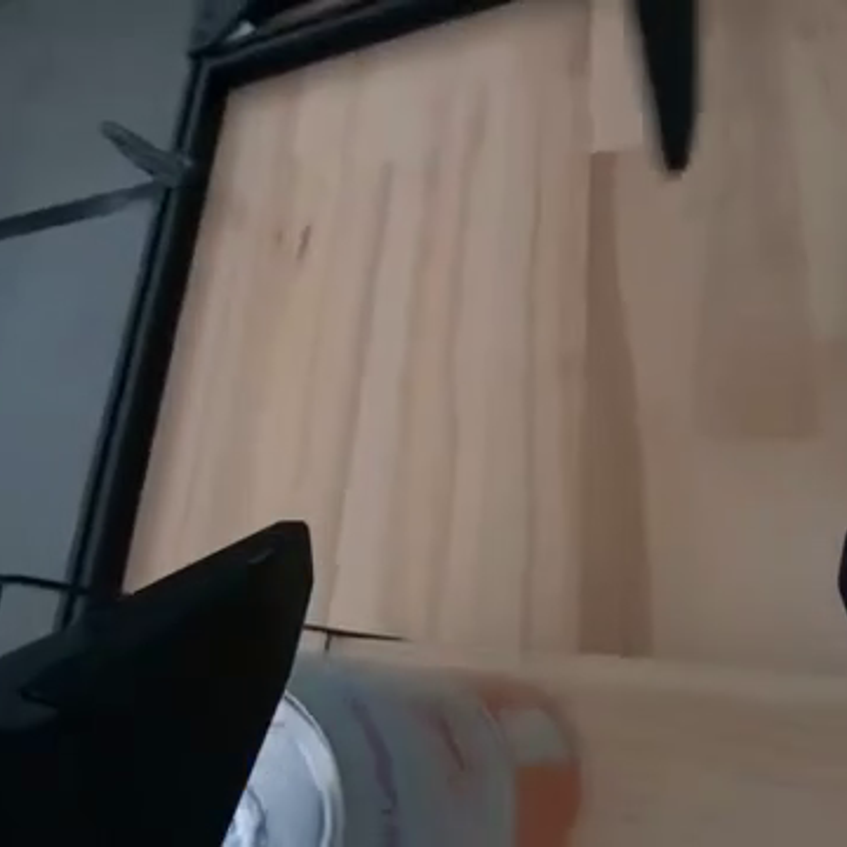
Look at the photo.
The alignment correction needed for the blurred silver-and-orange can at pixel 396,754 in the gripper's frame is 3.6 cm left and 6.5 cm down.
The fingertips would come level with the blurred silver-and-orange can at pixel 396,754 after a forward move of 3.2 cm.
